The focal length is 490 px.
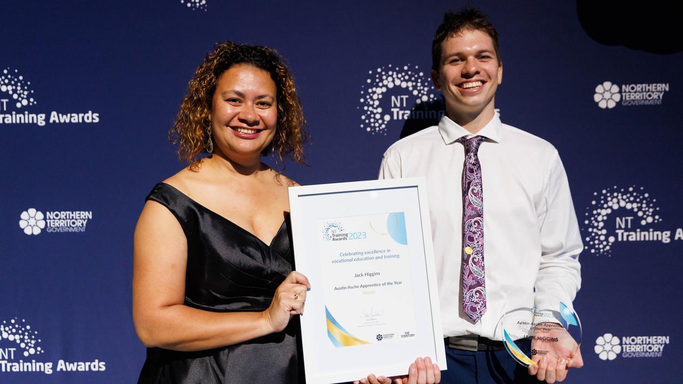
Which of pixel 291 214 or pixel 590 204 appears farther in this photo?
pixel 590 204

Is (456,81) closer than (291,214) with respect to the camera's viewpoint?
No

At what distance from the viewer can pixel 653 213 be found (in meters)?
2.62

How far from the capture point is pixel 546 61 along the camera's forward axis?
2.55 m

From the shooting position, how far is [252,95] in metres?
1.59

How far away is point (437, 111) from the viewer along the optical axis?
259 cm

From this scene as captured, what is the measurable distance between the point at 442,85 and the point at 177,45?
150 centimetres

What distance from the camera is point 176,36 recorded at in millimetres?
2596

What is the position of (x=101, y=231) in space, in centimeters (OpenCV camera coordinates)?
(-132, 22, 269)

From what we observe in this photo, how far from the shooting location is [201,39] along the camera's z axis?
2.59 metres

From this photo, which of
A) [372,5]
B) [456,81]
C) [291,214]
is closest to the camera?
[291,214]

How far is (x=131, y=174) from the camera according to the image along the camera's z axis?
2.67 m

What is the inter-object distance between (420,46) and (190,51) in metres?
1.22

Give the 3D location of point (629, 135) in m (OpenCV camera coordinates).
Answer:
(1.53, -0.30, 2.59)

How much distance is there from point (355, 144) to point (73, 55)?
160cm

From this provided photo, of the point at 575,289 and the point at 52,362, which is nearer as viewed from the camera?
the point at 575,289

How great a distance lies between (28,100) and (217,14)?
1.16 m

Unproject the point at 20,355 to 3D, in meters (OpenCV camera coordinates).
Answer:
(-1.79, 0.91, 2.73)

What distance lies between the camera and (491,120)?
6.04 feet

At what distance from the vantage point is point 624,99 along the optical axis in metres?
2.59

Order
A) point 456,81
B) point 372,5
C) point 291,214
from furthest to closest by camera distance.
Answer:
1. point 372,5
2. point 456,81
3. point 291,214

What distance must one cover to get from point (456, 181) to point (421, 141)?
219 millimetres

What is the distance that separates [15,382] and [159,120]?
1681mm
